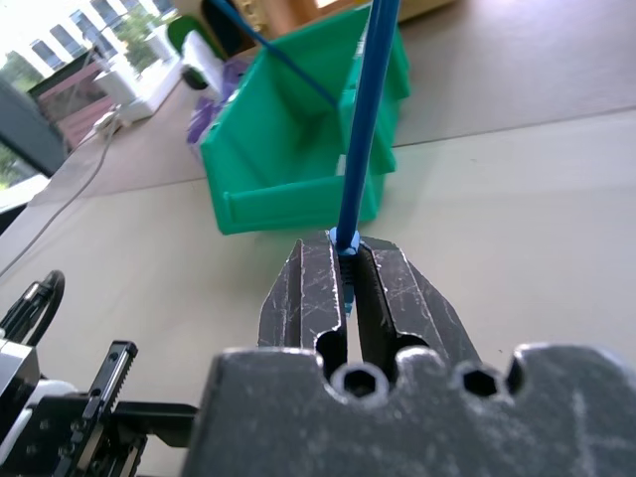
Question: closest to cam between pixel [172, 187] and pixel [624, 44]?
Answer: pixel [624, 44]

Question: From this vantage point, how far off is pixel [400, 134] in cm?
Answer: 30.3

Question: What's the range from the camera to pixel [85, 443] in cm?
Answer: 16.6

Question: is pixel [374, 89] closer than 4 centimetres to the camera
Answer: no

